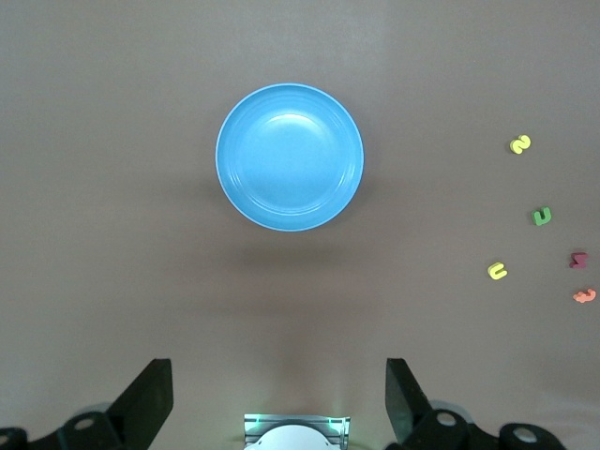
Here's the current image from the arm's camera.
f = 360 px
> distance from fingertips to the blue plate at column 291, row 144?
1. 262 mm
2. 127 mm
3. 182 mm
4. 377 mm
4. 377 mm
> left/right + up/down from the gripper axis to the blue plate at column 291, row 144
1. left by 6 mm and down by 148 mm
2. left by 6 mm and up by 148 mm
2. left by 6 mm and up by 148 mm
